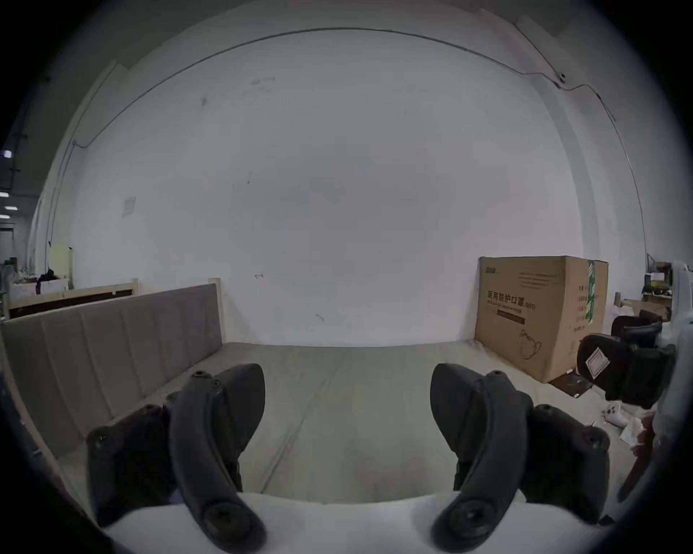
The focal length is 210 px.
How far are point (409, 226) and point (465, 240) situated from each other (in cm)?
20.3

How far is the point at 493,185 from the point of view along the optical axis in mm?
565

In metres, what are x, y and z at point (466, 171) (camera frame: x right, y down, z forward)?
(0.412, -0.368, 0.568)

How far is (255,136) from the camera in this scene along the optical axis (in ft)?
1.955

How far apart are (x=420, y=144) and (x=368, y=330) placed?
656 millimetres

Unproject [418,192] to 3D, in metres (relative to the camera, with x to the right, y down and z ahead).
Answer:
(0.231, -0.275, 0.598)

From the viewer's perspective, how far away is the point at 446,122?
1.780 feet

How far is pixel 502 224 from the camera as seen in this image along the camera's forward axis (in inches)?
23.01

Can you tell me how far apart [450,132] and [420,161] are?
183 millimetres

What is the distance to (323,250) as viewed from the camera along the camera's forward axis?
646mm

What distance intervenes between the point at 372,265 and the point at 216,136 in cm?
81.8

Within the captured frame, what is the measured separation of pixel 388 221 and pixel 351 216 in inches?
4.72

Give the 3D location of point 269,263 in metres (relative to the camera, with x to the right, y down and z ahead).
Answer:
(-0.260, -0.048, 0.662)

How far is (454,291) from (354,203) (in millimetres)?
441

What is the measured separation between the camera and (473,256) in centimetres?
61.3

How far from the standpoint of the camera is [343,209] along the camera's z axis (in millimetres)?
624

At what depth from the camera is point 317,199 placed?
24.55 inches

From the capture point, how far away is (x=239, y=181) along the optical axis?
0.625m
